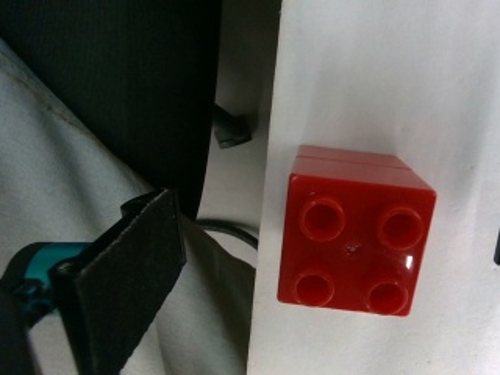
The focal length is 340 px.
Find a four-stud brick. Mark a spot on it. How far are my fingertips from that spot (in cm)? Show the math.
Where the fingertips would meet: at (329, 207), depth ≈ 11.2 cm
Four-stud brick: at (358, 230), depth ≈ 7.1 cm
Ahead = object depth − fingertip depth = 7.1 − 11.2 = -4.1 cm
Right of the fingertips ≈ 0.3 cm
Down from the fingertips ≈ 0.3 cm
Total distance = √(ahead² + right² + down²) = √((-4.1)² + 0.3² + 0.3²) = 4.1 cm
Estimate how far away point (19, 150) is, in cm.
18.0
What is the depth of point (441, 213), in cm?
11.2
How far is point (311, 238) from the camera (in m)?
0.069
